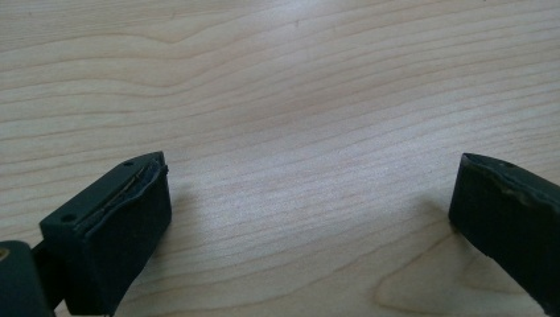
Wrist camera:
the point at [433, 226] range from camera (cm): 10
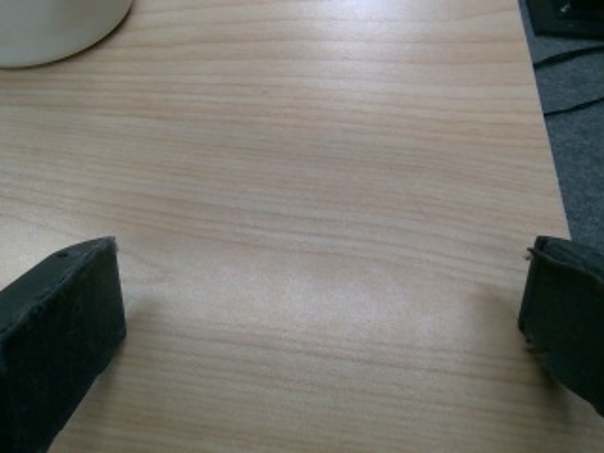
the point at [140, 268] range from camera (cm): 11
